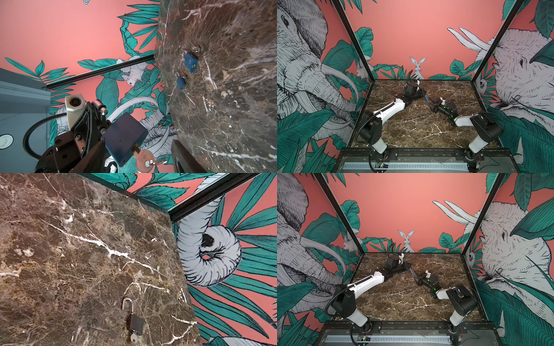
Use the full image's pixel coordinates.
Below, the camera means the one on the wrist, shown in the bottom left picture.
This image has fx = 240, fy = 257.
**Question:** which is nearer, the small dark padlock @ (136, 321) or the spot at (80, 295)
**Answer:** spot at (80, 295)

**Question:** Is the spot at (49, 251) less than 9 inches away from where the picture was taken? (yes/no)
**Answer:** no

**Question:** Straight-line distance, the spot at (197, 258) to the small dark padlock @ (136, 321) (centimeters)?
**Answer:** 36.6

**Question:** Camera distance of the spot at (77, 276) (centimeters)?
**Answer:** 38.1

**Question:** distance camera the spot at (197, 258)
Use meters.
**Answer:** 0.744

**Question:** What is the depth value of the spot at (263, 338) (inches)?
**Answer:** 24.1

